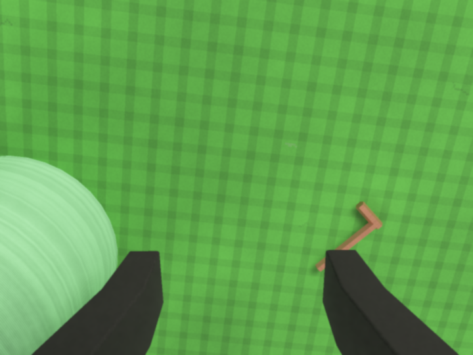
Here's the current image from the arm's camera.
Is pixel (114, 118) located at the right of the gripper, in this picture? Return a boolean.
false
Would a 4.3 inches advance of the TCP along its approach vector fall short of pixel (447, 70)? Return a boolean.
false
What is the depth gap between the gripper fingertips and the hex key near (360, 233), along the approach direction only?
about 2.3 inches
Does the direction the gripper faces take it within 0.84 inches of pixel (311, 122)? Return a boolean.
false
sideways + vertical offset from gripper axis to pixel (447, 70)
right: 3.2 inches, up: 2.1 inches
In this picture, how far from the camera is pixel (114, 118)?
about 6.4 inches
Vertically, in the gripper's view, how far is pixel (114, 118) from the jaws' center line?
up: 1.4 inches
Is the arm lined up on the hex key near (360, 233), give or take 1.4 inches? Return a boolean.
false
